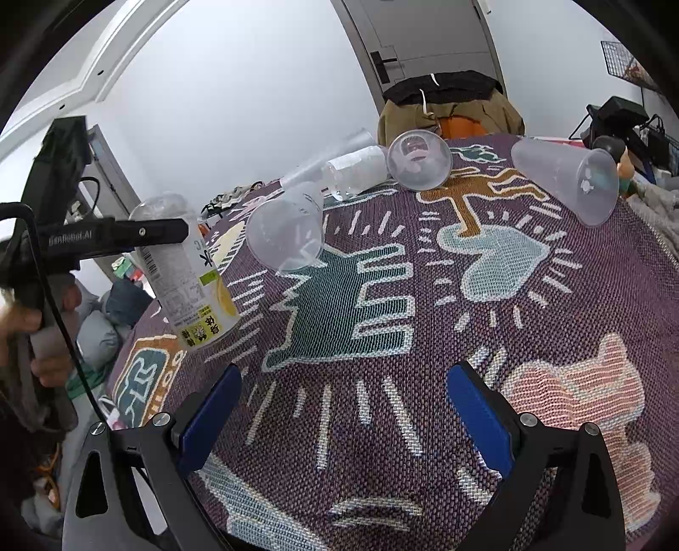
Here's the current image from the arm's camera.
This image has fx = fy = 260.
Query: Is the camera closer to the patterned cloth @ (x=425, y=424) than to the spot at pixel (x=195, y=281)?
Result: Yes.
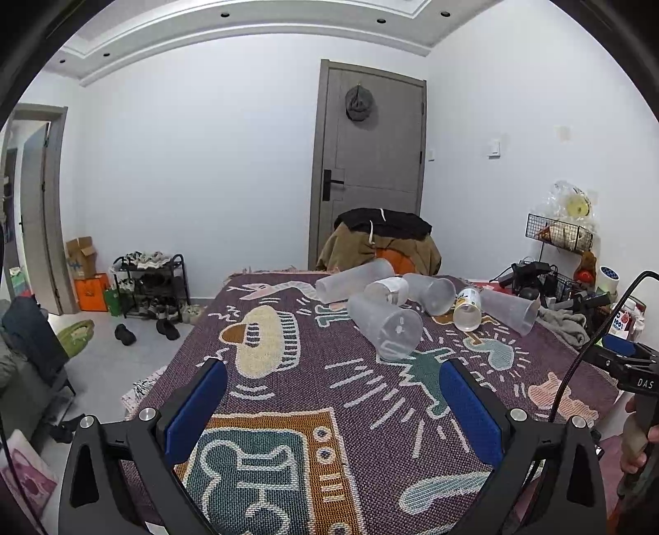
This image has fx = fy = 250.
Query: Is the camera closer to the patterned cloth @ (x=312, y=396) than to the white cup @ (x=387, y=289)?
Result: Yes.
